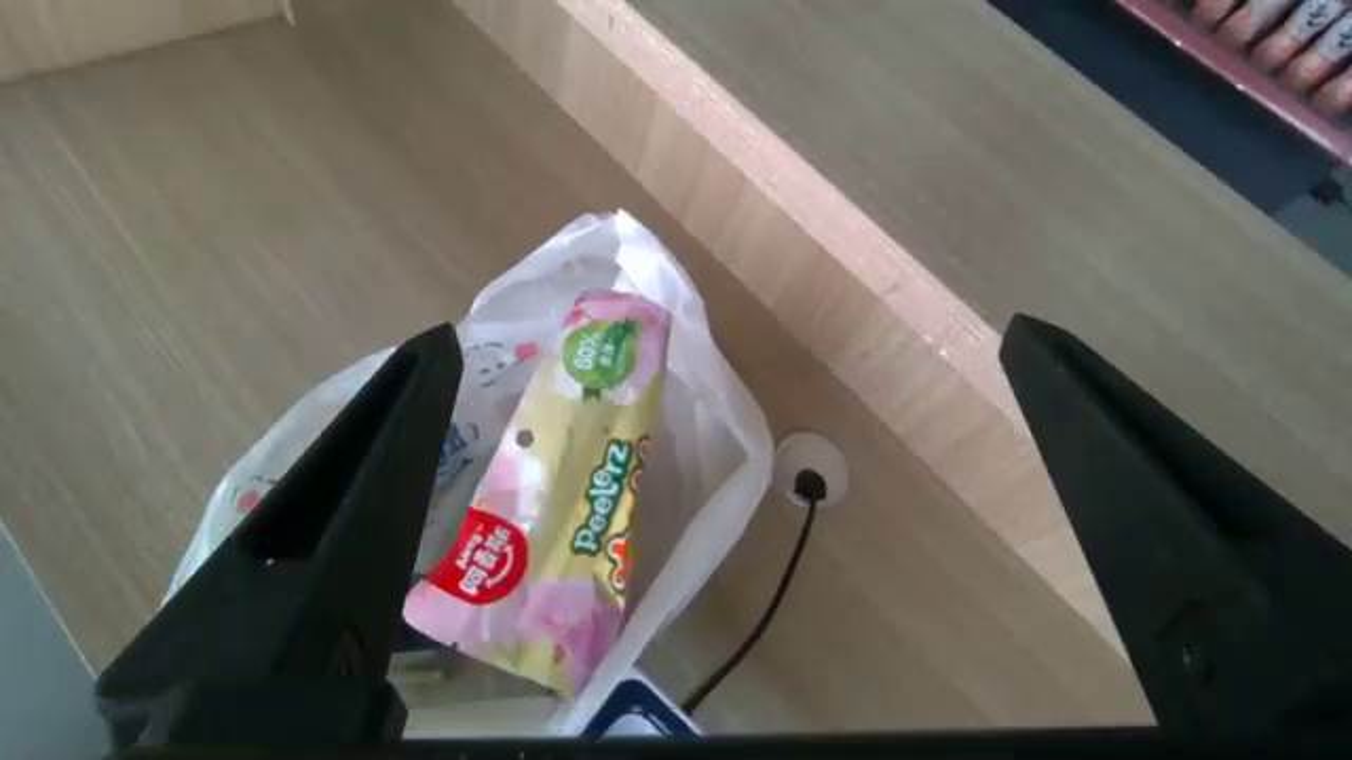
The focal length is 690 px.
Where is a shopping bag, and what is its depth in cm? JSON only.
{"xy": [529, 317], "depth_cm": 40.5}
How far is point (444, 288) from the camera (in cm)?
49.5
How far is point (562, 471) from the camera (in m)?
0.291
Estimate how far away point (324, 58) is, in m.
0.575
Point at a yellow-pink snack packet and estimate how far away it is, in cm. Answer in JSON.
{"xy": [560, 507], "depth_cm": 28.9}
